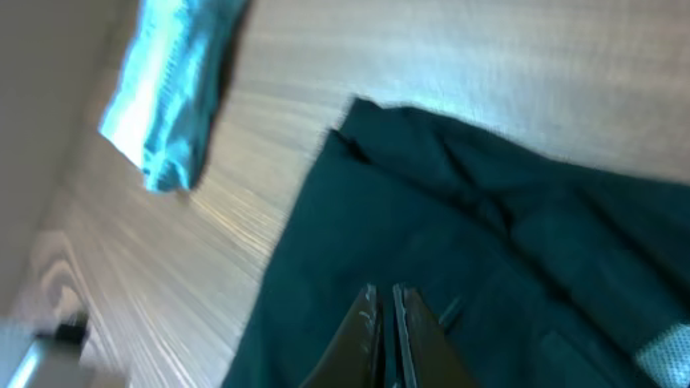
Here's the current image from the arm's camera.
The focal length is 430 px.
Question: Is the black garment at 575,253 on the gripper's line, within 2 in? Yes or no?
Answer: No

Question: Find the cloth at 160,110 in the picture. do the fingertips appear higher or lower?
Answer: Lower

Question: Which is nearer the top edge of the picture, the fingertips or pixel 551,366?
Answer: The fingertips

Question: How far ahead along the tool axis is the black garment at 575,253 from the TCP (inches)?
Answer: 3.9 in

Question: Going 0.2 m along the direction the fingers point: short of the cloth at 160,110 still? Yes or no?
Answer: Yes

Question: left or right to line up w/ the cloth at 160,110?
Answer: Left

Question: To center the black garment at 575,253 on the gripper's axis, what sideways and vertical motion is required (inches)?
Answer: Right 3.4 in, down 2.5 in

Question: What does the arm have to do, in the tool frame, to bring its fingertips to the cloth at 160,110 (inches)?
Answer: Left 10.0 in, down 3.3 in, forward 14.0 in

